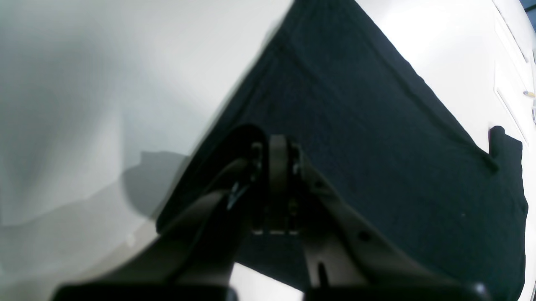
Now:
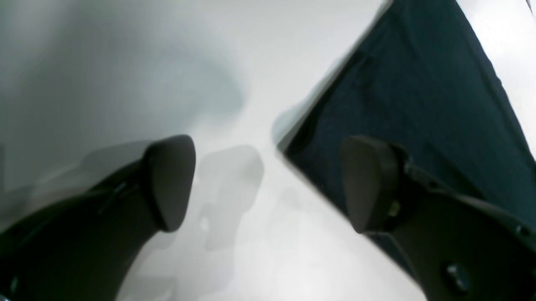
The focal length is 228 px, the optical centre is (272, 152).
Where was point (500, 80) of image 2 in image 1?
[421, 78]
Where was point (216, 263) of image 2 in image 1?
out of view
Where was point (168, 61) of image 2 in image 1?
out of view
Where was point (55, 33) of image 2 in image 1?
out of view
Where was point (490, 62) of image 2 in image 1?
[407, 62]
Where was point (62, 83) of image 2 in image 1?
out of view
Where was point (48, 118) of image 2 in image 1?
out of view
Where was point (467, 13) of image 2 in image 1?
[374, 18]
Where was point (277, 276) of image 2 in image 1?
out of view
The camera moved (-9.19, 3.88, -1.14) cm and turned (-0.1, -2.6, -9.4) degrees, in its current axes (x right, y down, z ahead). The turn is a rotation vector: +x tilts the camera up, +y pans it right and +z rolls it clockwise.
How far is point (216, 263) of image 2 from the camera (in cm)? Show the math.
In image 1: out of view, so can't triangulate
Estimated depth ~ 14.3 cm
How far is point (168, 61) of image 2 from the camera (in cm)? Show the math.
In image 1: out of view, so can't triangulate
Estimated depth ~ 14.4 cm
